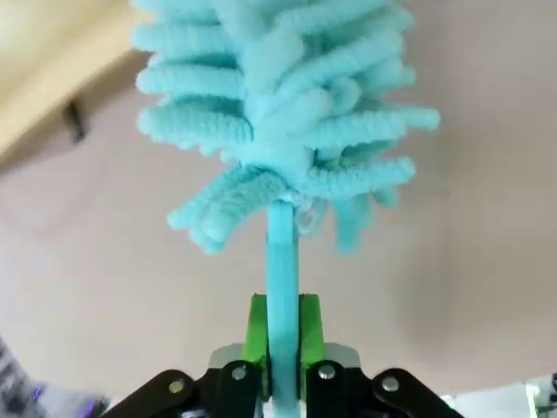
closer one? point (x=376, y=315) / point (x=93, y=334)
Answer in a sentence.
It looks like point (x=376, y=315) is nearer.
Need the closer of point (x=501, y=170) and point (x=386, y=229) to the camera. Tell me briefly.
Point (x=501, y=170), by the look of it.
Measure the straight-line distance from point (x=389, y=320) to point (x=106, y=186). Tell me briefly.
Approximately 36.3 centimeters.
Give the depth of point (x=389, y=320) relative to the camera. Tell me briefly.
About 38.2 centimeters.
